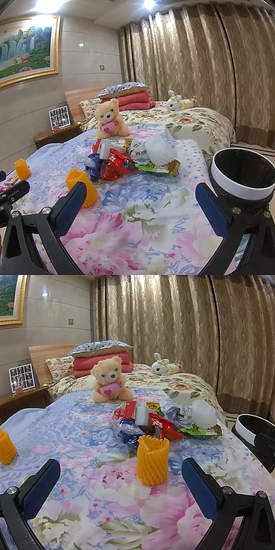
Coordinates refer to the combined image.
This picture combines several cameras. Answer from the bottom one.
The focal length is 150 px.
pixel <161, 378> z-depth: 44 in
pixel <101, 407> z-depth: 23 in
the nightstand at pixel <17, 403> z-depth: 34 in
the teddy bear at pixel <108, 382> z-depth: 24 in
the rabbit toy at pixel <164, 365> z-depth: 49 in
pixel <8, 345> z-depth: 36 in
